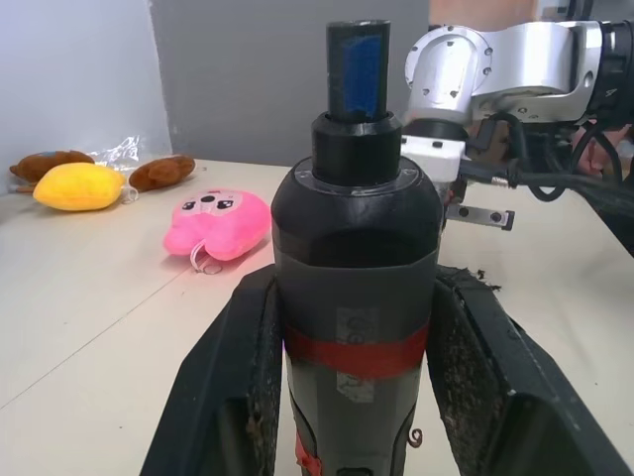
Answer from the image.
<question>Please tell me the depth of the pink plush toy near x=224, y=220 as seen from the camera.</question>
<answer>The camera is 338 millimetres from the pink plush toy near x=224, y=220.</answer>
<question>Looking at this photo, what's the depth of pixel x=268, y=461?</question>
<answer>Roughly 67 millimetres.</answer>
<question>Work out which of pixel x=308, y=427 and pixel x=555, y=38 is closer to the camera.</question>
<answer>Pretty sure it's pixel x=308, y=427.</answer>
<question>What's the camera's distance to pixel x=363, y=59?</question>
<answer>Maybe 66 millimetres.</answer>
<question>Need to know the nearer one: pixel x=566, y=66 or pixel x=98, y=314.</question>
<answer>Pixel x=566, y=66, it seems.</answer>
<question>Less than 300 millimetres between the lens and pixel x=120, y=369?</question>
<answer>yes</answer>
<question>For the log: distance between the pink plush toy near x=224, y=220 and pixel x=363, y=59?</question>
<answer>Roughly 286 millimetres in a straight line.</answer>
